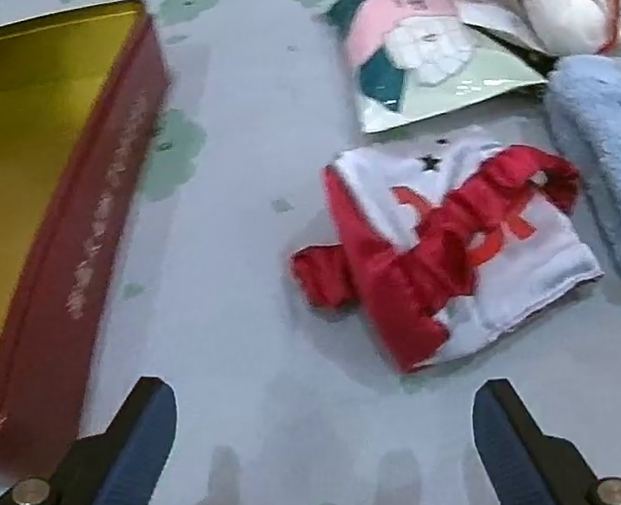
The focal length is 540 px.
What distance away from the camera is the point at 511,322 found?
0.525 feet

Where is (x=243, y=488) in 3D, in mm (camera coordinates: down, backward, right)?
(70, -148, -20)

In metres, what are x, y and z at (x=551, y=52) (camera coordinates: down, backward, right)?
(-0.095, -0.224, 0.115)

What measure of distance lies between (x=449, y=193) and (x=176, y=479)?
0.133 meters

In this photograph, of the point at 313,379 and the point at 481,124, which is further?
the point at 481,124

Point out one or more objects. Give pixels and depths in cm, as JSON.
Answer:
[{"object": "red-and-white cloth", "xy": [444, 248], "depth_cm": 14.0}]

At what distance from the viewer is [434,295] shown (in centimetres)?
13.8

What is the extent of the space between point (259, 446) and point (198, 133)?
0.155m

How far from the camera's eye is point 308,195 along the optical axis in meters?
0.220

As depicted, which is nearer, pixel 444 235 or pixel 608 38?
pixel 444 235

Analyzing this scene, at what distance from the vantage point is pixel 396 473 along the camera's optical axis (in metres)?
0.147

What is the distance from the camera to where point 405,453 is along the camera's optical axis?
0.496 feet

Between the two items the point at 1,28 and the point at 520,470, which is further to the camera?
the point at 1,28

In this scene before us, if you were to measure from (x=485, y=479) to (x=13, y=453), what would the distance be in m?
0.138

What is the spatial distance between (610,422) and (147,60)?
251 millimetres

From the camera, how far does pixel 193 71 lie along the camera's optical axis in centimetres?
28.6

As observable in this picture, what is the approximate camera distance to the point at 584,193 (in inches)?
8.19

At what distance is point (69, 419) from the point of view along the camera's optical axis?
0.156 meters
